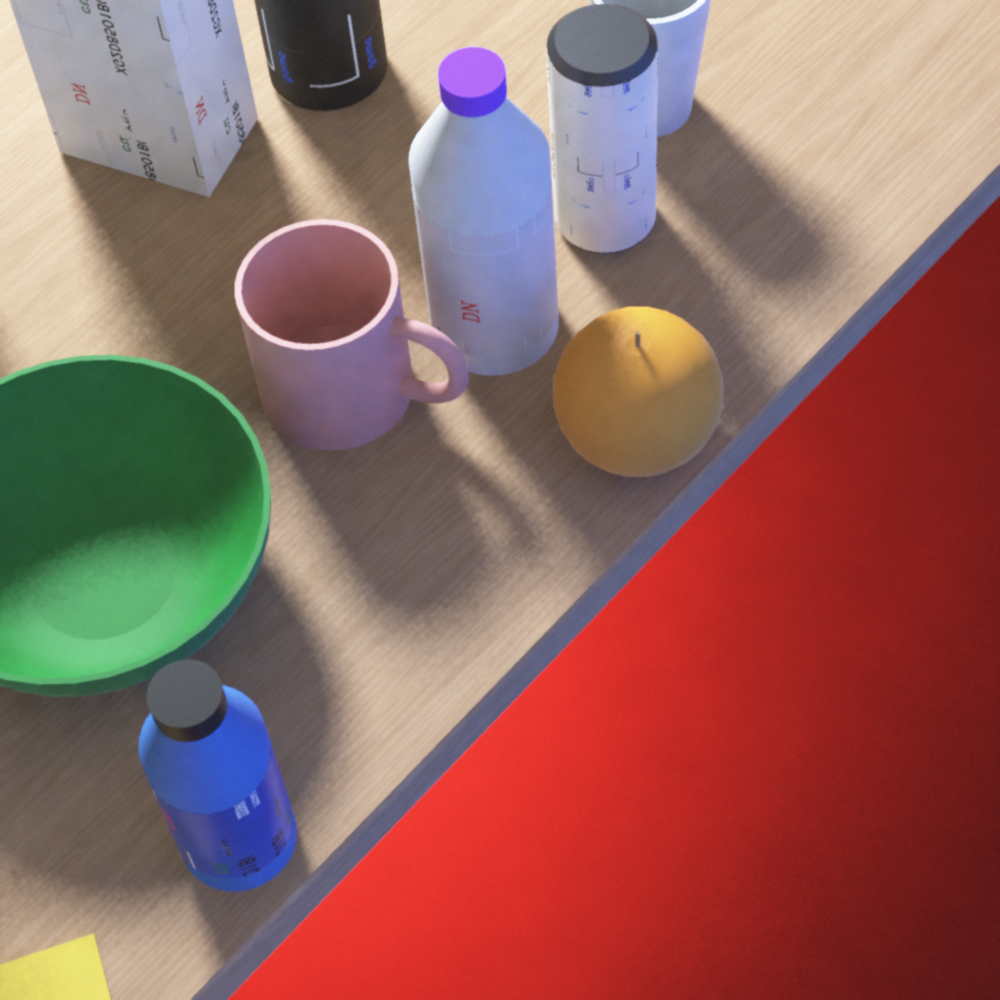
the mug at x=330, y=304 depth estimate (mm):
1115
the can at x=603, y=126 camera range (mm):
1063
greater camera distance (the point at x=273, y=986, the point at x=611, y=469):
point at x=273, y=986
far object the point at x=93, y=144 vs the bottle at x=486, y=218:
point at x=93, y=144
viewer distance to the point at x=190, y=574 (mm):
1054
